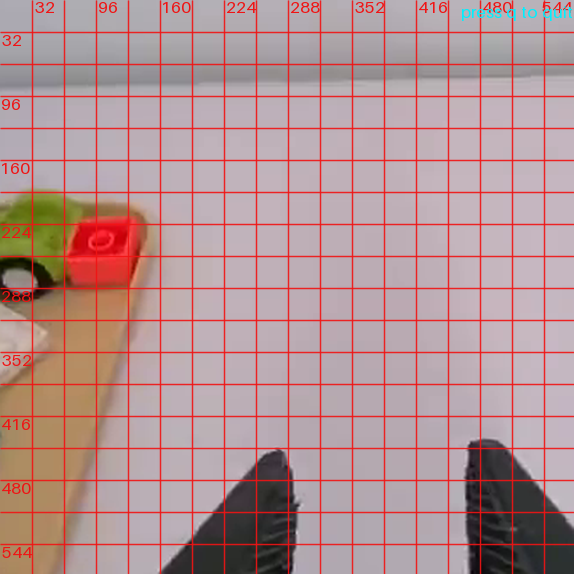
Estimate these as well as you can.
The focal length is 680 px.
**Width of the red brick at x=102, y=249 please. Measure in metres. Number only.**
0.037

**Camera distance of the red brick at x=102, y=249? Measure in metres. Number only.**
0.354

